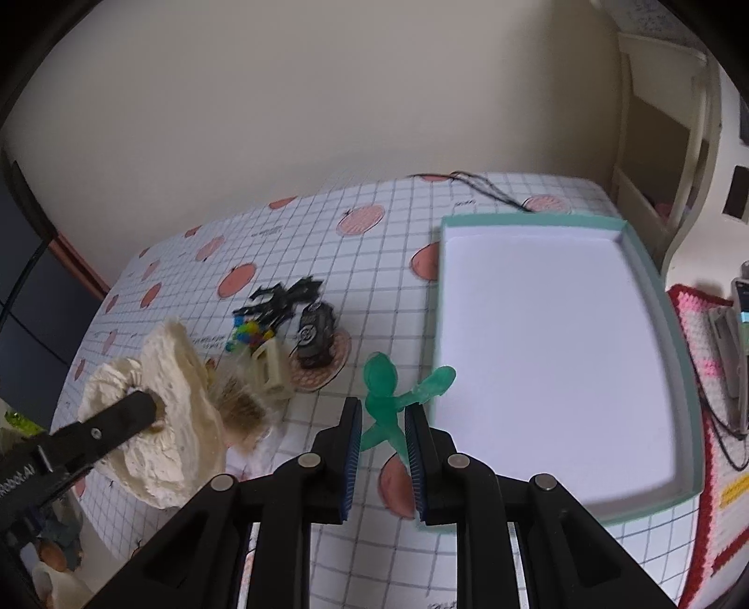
Panning which way, right or left, would be a mistake if you want the tray @ (560, 335) centred in the shot?
Left
Swinging the camera right or left: which one points it more away from the tray @ (560, 335)?
Left
